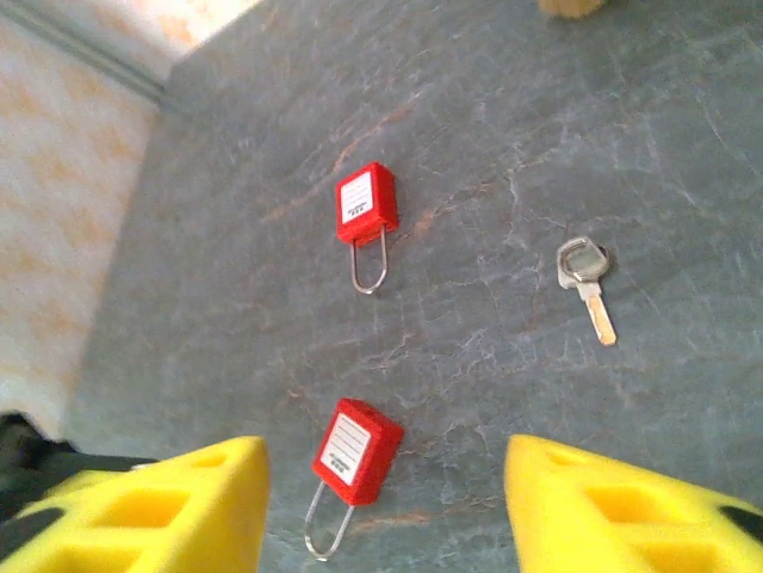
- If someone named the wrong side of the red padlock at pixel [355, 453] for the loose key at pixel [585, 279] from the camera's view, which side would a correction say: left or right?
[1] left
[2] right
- 2
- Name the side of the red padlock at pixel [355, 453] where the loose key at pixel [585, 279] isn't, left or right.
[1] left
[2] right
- 1
